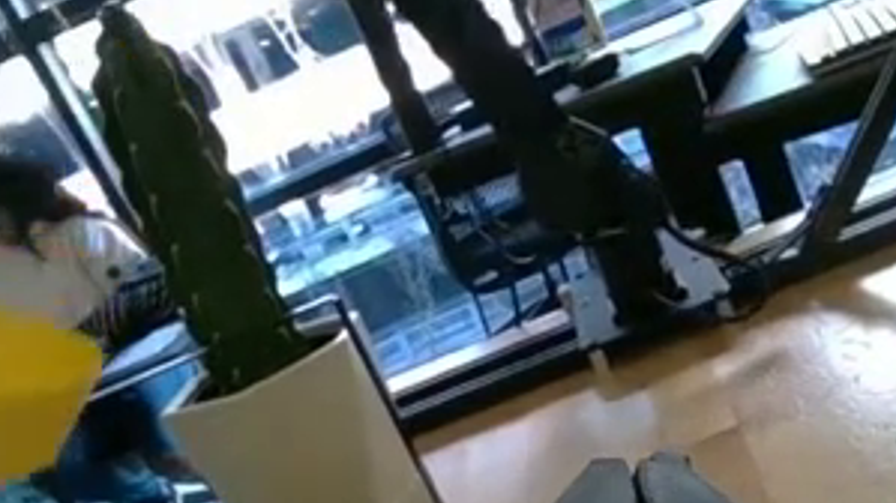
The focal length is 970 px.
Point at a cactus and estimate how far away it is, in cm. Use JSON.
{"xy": [163, 139], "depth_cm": 56.5}
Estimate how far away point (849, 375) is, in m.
0.600
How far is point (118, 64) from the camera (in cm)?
55.2
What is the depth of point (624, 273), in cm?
77.6
